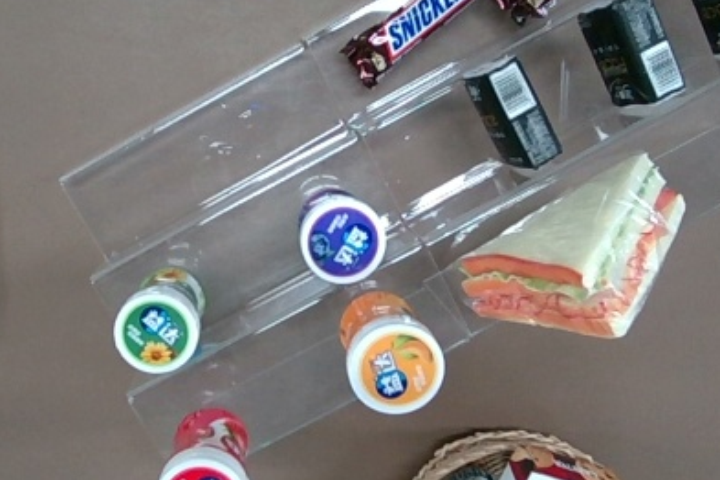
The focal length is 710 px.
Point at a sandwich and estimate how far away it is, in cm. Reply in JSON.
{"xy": [574, 266], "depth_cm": 37.5}
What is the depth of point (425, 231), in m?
0.61
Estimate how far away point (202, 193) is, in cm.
61.3
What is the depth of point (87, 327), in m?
0.63
